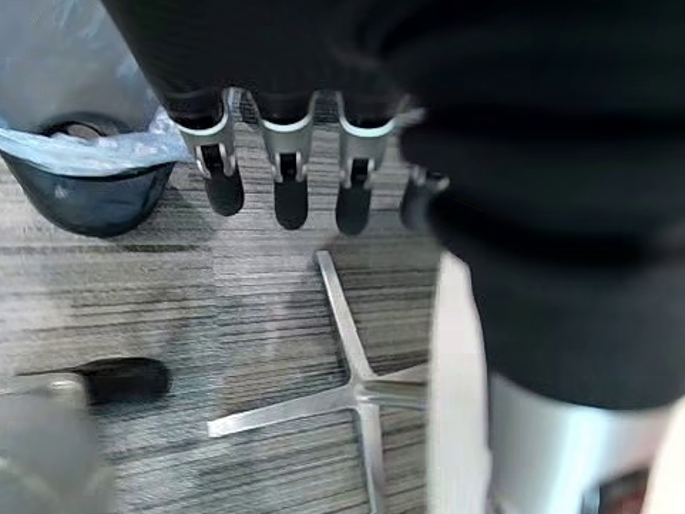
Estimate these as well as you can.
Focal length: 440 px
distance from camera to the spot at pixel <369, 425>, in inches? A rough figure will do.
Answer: approximately 25 in
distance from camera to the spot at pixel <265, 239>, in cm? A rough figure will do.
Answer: approximately 65 cm
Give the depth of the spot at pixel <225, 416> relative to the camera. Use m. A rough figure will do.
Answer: approximately 0.59 m
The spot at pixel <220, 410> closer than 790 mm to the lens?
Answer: yes
